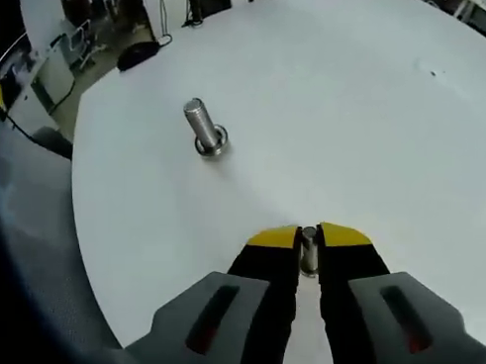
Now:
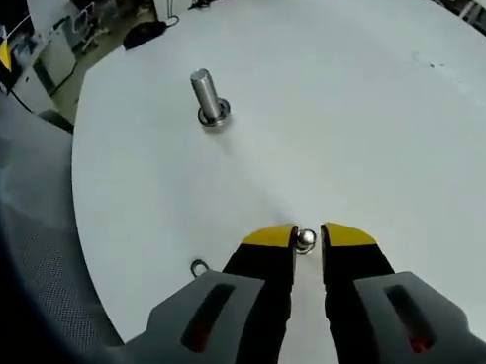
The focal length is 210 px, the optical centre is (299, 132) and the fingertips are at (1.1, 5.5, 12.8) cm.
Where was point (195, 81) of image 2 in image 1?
[189, 113]
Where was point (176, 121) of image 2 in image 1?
[173, 147]
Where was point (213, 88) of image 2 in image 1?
[208, 117]
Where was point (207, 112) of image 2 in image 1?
[204, 141]
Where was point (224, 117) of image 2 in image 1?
[222, 145]
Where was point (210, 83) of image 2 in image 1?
[204, 113]
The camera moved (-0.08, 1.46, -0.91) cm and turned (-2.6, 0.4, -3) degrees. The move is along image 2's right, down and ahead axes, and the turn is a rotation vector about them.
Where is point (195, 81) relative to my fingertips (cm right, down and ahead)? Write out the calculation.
In image 1: (189, 113)
Lens distortion: too large to triangulate
Estimated depth ≈ 15.9 cm
Right of the camera ≈ -8.8 cm
Down from the camera ≈ -4.3 cm
From the fingertips = (right, down, depth) - fingertips = (-8.8, -4.3, 15.9) - (1.1, 5.5, 12.8) = (-9.9, -9.8, 3.1) cm
Would the fingertips close on that exact spot? no
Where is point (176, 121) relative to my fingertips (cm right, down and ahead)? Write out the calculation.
In image 1: (173, 147)
Lens distortion: too large to triangulate
Estimated depth ≈ 21.3 cm
Right of the camera ≈ -14.2 cm
Down from the camera ≈ -1.3 cm
From the fingertips = (right, down, depth) - fingertips = (-14.2, -1.3, 21.3) - (1.1, 5.5, 12.8) = (-15.3, -6.8, 8.5) cm
Would the fingertips close on that exact spot? no
